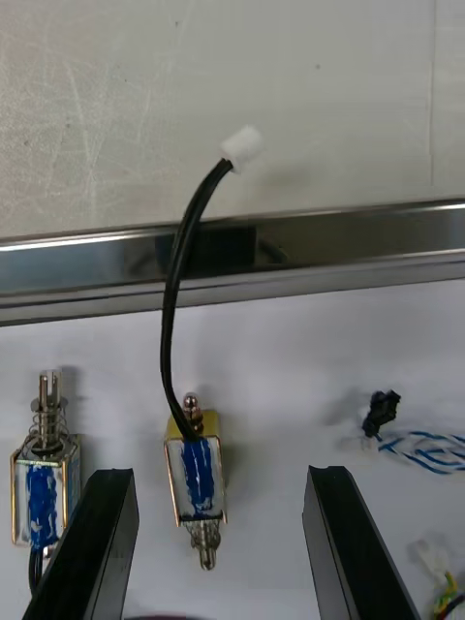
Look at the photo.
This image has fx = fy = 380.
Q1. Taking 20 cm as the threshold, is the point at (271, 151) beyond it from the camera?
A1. no

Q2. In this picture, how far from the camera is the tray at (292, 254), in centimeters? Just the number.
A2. 7.9

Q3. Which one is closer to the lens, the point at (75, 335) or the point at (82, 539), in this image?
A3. point at (82, 539)

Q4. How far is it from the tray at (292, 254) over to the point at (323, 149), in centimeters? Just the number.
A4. 4.2

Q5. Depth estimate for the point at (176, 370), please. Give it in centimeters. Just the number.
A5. 11.4

